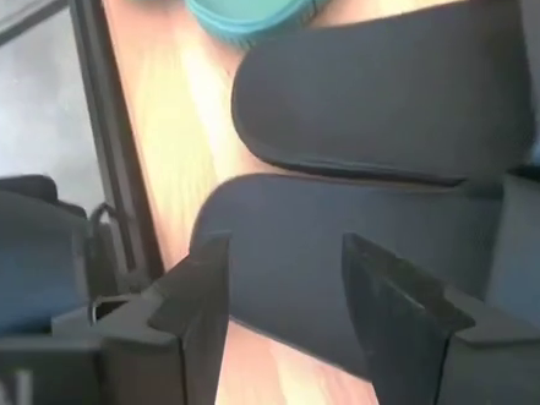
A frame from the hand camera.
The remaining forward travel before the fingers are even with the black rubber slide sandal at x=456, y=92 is 7.8 centimetres.
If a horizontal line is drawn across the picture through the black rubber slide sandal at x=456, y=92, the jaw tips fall below it.
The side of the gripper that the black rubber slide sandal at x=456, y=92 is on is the right.
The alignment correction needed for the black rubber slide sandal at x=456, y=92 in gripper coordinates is 7.6 centimetres to the right and 3.3 centimetres up.
